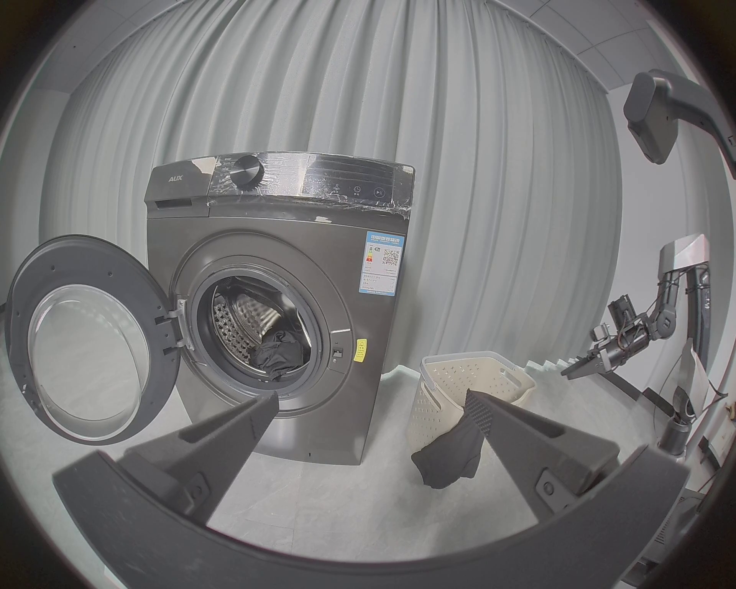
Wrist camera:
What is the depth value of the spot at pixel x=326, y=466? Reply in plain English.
From where the picture was taken, the spot at pixel x=326, y=466 is about 514 millimeters away.
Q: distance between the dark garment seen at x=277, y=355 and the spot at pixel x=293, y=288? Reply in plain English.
The straight-line distance between the dark garment seen at x=277, y=355 and the spot at pixel x=293, y=288 is 258 millimeters.
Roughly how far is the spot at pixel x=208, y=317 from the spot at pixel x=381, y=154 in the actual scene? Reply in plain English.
The estimated distance from the spot at pixel x=381, y=154 to the spot at pixel x=208, y=317 is 859 millimeters.
